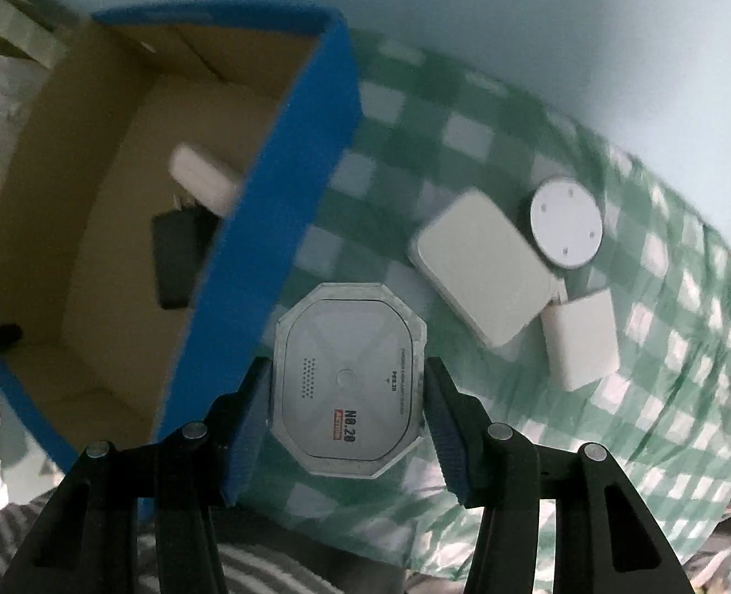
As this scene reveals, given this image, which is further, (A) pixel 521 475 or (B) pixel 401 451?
(B) pixel 401 451

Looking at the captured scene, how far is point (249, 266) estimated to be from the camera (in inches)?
6.34

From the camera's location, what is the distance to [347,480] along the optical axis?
0.226m

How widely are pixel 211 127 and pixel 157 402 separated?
0.228 meters

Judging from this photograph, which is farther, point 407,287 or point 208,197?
point 407,287

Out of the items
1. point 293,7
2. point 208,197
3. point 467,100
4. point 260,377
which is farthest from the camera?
point 467,100

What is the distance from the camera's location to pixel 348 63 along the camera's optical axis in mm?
163

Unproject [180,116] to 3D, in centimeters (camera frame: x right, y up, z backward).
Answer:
(-15.8, 15.4, -23.3)

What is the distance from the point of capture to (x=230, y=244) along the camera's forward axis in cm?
13.3

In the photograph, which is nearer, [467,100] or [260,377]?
[260,377]

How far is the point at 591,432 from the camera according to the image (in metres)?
0.212

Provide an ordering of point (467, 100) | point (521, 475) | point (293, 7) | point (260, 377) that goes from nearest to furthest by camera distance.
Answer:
point (521, 475) < point (260, 377) < point (293, 7) < point (467, 100)

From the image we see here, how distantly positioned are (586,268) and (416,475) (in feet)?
0.633

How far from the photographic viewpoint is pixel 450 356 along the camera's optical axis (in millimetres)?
220

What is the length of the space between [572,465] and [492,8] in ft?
0.819

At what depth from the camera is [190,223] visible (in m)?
0.190

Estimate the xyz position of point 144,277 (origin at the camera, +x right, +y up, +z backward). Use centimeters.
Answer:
(-17.7, 1.4, -23.4)

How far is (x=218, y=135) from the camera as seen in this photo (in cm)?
23.0

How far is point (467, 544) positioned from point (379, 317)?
0.766ft

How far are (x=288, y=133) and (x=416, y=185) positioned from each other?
108 mm

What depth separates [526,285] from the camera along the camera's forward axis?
19.2 cm

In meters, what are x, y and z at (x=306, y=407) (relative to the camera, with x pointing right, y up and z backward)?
(-0.019, -0.037, -0.109)

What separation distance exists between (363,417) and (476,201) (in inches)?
5.76
